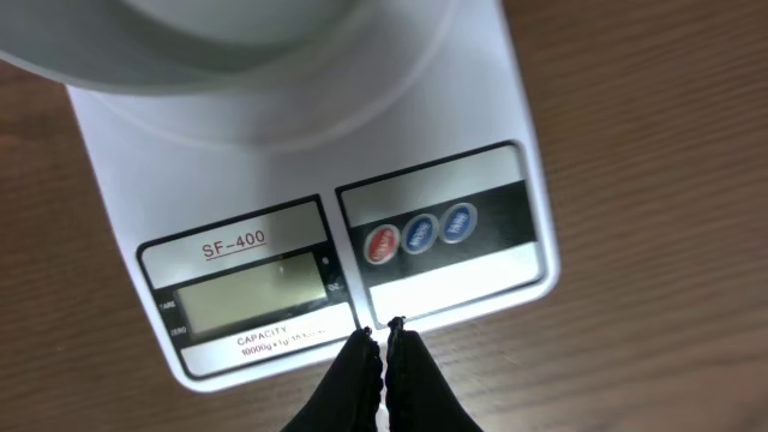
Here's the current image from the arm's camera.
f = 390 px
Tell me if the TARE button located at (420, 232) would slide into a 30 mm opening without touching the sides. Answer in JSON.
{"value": true}

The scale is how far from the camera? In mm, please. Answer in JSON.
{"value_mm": 137}

